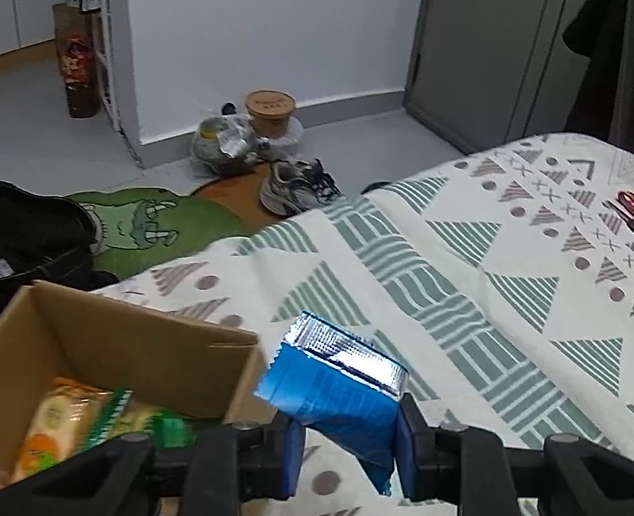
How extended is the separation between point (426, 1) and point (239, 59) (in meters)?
0.647

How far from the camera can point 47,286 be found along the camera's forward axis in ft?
0.849

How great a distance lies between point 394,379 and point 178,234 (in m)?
1.044

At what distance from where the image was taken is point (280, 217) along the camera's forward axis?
118.5 cm

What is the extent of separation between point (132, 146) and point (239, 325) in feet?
3.782

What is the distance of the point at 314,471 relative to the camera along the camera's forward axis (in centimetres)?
28.1

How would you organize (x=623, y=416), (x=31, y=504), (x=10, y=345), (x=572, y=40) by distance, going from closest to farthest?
(x=31, y=504)
(x=10, y=345)
(x=623, y=416)
(x=572, y=40)

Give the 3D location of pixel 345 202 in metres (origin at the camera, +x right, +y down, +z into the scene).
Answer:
(0.027, -0.054, 0.483)

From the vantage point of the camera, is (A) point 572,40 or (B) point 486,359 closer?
(B) point 486,359

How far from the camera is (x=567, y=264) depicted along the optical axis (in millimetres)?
431

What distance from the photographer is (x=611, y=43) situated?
2.259 ft

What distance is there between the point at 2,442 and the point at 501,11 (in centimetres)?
144.5

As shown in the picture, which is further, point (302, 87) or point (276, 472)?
point (302, 87)

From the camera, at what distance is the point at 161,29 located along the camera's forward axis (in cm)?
111.7

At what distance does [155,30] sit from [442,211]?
0.969 metres

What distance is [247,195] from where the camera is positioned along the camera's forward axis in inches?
48.37

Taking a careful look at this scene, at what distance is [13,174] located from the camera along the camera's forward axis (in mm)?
1282

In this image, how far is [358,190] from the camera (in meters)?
1.317

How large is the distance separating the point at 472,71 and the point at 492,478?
59.53 inches

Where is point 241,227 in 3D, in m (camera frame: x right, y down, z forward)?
(-0.172, -0.071, 1.145)

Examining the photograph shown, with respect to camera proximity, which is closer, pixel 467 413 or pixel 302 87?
pixel 467 413

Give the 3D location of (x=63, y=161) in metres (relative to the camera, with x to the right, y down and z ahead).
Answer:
(-0.749, -0.289, 1.337)

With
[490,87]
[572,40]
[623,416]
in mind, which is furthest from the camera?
[490,87]
